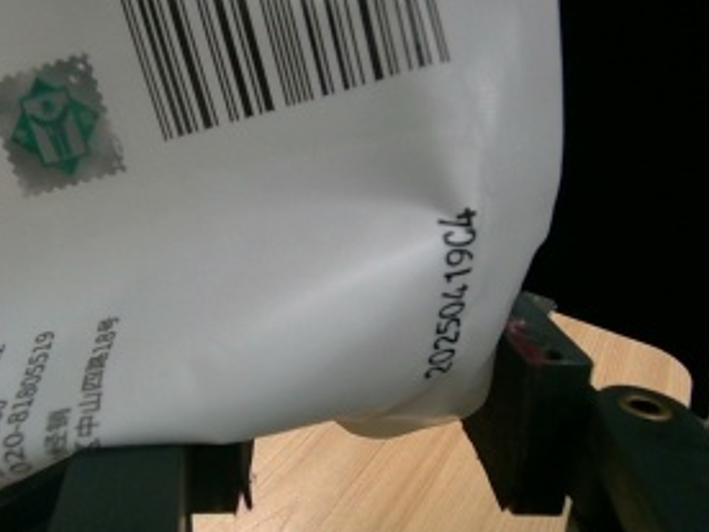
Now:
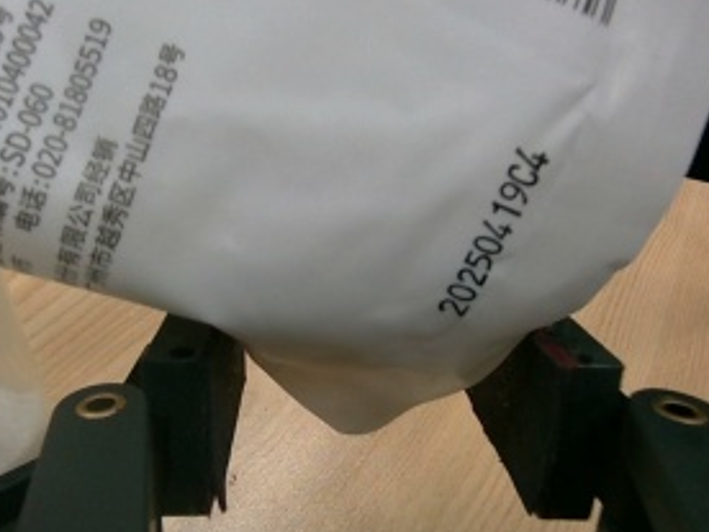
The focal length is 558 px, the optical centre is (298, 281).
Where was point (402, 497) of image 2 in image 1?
out of view
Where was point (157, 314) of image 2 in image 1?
hidden
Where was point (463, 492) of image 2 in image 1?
out of view
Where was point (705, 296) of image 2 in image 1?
hidden
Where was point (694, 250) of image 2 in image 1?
hidden
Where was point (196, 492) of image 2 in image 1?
on the gripper
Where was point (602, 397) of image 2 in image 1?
on the gripper
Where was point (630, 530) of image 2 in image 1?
on the gripper
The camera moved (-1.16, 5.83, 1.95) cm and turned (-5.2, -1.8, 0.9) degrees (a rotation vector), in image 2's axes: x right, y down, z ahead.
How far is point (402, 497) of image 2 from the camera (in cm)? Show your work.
Match in image 1: out of view, so can't triangulate
Estimated depth ≈ 14.9 cm
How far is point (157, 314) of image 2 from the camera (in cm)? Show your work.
Match in image 1: hidden, so can't triangulate
Estimated depth ≈ 21.0 cm
